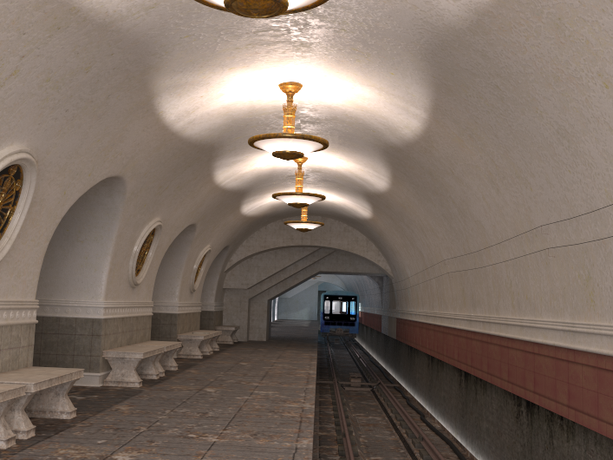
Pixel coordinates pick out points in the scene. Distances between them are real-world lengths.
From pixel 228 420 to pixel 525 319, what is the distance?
11.9 feet

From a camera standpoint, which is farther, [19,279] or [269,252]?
[269,252]

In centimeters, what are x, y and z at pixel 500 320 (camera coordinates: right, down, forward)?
(258, 120, 1039)

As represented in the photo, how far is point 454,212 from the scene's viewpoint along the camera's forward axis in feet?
37.9

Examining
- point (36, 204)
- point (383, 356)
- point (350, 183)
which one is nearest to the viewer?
point (36, 204)

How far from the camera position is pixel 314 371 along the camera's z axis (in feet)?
49.7

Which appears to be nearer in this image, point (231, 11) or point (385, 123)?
point (231, 11)

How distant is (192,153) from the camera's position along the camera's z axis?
11.6 m

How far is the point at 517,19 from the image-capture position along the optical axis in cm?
560

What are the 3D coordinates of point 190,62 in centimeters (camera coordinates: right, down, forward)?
(-123, -178, 806)

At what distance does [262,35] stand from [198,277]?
12138 millimetres

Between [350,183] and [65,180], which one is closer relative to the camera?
[65,180]

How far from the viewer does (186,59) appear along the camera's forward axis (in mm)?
7949

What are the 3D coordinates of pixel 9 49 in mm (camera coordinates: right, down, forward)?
(-2248, -1370, 5703)

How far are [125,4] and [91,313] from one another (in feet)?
19.9

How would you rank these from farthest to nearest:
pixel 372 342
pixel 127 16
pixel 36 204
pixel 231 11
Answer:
pixel 372 342 → pixel 36 204 → pixel 127 16 → pixel 231 11

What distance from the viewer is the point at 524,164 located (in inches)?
300

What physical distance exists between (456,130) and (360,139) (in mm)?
3325

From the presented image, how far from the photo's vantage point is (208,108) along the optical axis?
9880 millimetres

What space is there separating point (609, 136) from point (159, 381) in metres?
8.46

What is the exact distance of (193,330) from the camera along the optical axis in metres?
19.4

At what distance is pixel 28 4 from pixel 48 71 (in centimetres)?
105

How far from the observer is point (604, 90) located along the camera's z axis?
533 centimetres
